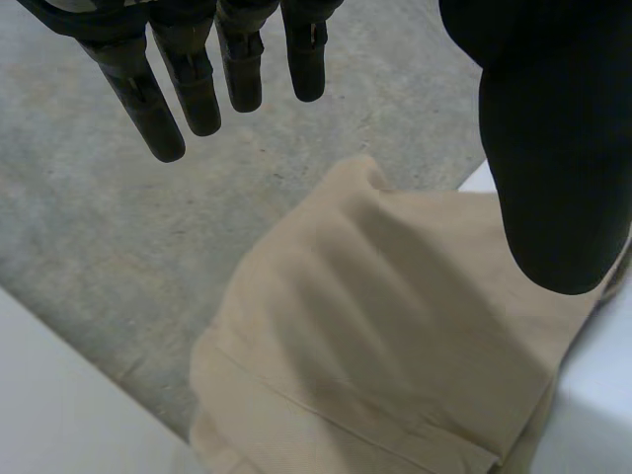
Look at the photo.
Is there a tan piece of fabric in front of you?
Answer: Yes, there is a tan piece of fabric below your hand.
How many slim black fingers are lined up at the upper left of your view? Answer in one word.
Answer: Four
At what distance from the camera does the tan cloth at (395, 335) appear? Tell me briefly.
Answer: Estimated at 180 mm.
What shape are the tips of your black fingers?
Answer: Rounded
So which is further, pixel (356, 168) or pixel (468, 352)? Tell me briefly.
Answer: Pixel (356, 168).
